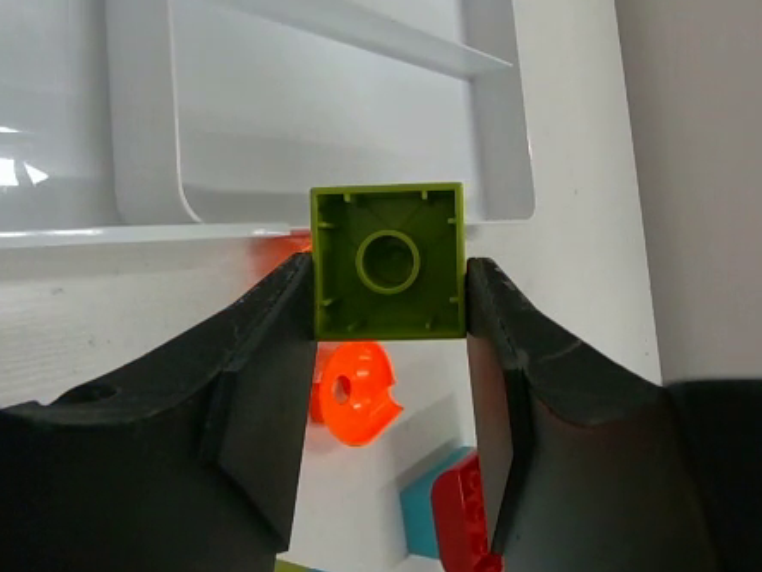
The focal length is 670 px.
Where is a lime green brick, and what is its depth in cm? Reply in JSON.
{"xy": [385, 239], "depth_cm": 14.4}
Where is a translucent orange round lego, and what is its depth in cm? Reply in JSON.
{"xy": [354, 406], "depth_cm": 30.3}
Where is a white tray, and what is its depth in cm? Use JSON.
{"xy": [309, 14], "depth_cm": 31.0}
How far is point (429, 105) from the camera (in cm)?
40.4
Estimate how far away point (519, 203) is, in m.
0.431
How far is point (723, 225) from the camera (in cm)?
72.0
